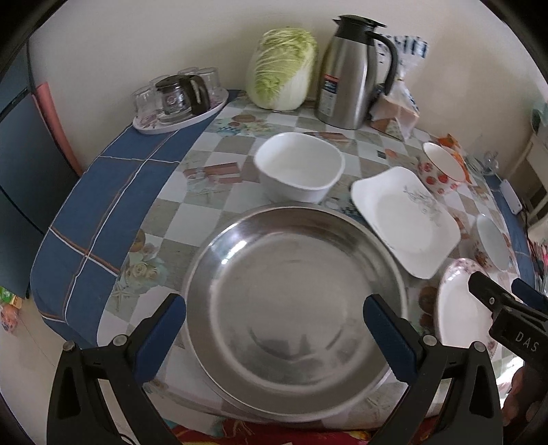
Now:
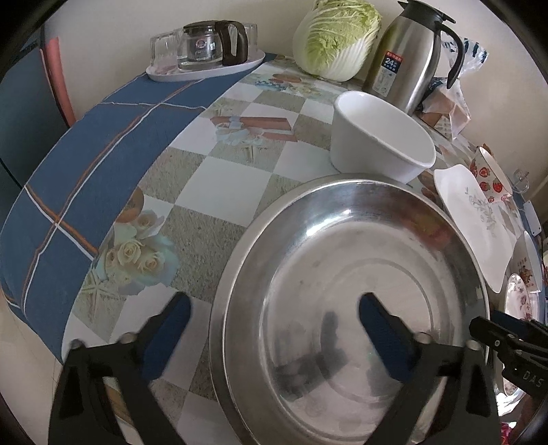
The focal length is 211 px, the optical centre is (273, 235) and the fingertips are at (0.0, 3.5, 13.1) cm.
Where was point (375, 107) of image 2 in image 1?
[291, 146]
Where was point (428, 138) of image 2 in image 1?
[340, 159]
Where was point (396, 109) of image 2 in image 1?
[317, 139]
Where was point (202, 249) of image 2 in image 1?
[181, 263]
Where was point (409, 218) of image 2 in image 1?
[320, 227]
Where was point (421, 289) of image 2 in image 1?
[334, 280]
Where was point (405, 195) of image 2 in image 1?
[312, 212]
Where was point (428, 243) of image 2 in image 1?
[342, 244]
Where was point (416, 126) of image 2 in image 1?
[332, 150]
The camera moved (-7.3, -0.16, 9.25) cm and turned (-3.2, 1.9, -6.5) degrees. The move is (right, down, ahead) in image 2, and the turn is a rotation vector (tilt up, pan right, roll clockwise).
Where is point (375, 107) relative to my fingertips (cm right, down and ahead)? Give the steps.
Same point in image 1: (291, 146)
Lens distortion: too large to triangulate
Depth ≈ 18.8 cm
Right of the camera ≈ 11.8 cm
Down from the camera ≈ -14.6 cm
From the fingertips = (right, down, depth) − fingertips = (11.8, -14.6, 18.8) − (0.0, 3.5, 13.1) = (11.8, -18.1, 5.7) cm
Between the fingers? no
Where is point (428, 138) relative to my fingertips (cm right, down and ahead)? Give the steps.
Same point in image 1: (340, 159)
Lens distortion: too large to triangulate
Depth ≈ 16.2 cm
Right of the camera ≈ 16.7 cm
Down from the camera ≈ -10.4 cm
From the fingertips = (right, down, depth) − fingertips = (16.7, -10.4, 16.2) − (0.0, 3.5, 13.1) = (16.7, -13.9, 3.1) cm
Between the fingers? no
